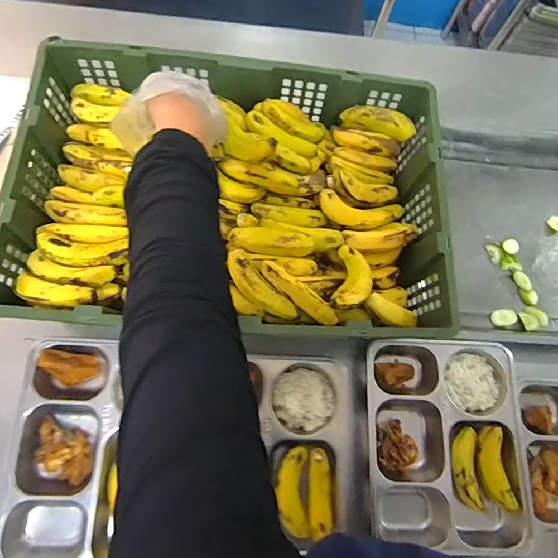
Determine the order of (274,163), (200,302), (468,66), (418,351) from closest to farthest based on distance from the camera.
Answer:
(200,302), (274,163), (418,351), (468,66)

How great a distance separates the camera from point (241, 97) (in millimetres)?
609

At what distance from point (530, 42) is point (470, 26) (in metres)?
0.332

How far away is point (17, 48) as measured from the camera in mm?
795

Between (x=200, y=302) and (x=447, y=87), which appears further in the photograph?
(x=447, y=87)

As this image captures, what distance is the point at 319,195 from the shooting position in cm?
58.5

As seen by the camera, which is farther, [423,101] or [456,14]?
[456,14]

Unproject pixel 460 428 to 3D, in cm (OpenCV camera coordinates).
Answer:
(26.4, 21.8, 57.8)

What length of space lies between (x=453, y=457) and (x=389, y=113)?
51.3 cm

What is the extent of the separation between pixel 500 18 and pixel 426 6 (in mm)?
377

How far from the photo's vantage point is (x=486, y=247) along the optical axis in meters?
0.704

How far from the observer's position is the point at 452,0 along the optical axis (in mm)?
1873

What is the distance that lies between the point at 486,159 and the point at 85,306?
726 millimetres

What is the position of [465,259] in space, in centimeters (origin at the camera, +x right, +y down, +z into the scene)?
(32.8, -3.4, 69.8)

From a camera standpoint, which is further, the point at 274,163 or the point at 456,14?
the point at 456,14

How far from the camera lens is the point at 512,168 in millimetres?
747

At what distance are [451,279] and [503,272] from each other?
0.266m

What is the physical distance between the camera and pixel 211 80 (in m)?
0.583

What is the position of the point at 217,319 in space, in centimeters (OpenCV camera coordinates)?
(-4.5, 3.0, 29.3)

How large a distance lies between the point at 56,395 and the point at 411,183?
23.06 inches

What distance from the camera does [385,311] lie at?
487 mm

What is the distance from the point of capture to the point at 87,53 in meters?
0.555

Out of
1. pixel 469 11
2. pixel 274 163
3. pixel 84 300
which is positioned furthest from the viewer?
pixel 469 11
